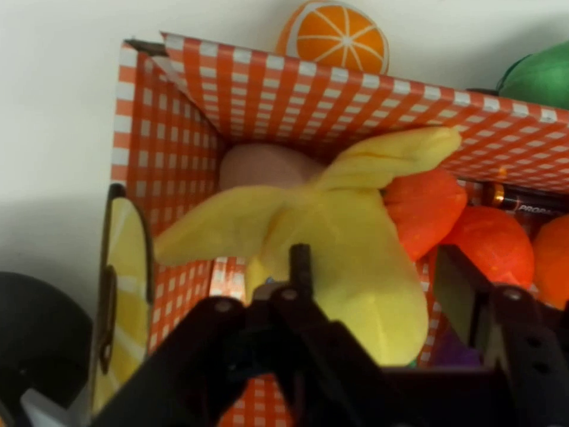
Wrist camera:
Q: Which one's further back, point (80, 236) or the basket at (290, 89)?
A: That's point (80, 236).
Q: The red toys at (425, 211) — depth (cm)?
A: The red toys at (425, 211) sits about 18.3 centimeters away.
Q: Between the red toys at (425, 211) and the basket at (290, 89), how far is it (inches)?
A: The distance is about 3.1 inches.
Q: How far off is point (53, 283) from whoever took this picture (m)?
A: Roughly 0.243 meters from the viewpoint.
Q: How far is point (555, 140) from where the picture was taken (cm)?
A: Depth: 16.4 centimeters.
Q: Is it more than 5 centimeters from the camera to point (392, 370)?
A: yes
